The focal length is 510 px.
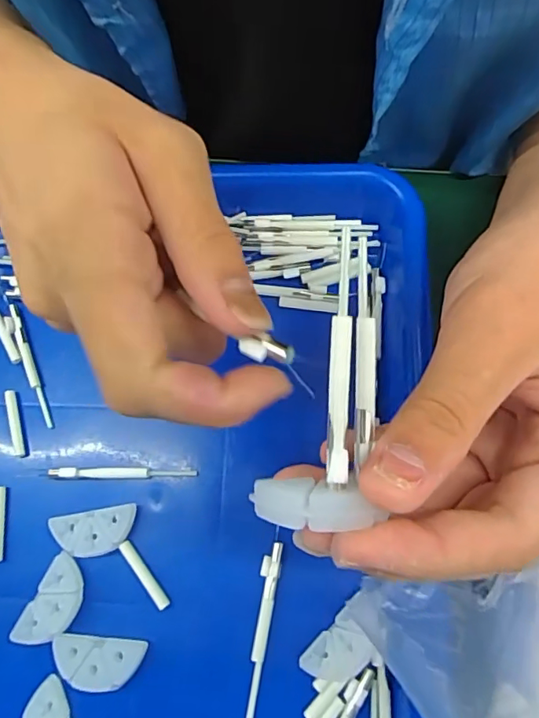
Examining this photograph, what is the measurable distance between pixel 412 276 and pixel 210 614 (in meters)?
0.177

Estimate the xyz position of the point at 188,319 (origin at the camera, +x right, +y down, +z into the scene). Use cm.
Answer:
(-2.5, -1.2, 16.0)

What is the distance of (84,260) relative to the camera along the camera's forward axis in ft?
0.438

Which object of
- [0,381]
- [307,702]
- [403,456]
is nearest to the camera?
[403,456]

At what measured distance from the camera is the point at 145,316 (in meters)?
0.139

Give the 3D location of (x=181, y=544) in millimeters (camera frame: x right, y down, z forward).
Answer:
(-40, 85, 234)

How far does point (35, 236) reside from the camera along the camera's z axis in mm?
140

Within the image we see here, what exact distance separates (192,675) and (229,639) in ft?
0.067

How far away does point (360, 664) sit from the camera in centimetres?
20.7

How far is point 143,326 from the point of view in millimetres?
138

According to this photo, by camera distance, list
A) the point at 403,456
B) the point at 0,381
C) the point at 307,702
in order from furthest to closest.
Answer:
the point at 0,381, the point at 307,702, the point at 403,456

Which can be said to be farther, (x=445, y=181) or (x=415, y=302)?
(x=445, y=181)

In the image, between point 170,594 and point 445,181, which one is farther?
point 445,181

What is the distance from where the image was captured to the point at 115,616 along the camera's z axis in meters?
0.226

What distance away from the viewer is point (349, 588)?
218 millimetres

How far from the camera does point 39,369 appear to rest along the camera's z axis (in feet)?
0.861

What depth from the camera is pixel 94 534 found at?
0.766 feet

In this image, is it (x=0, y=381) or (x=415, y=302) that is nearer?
(x=415, y=302)

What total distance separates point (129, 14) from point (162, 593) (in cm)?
24.5

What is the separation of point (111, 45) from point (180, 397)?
0.176 metres

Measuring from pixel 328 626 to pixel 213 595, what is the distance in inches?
2.01

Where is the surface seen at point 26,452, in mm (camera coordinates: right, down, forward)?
(-119, 46, 253)

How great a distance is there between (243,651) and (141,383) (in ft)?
0.477
